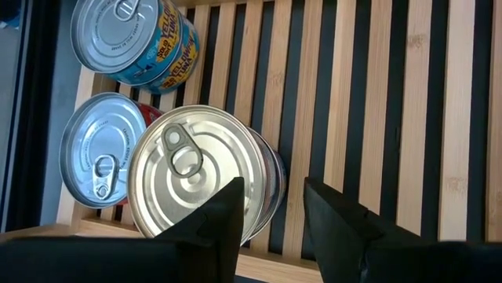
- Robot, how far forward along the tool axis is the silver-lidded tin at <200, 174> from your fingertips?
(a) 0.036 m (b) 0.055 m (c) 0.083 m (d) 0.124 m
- (a) 0.036 m
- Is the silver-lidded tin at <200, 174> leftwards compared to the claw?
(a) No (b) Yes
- (b) Yes
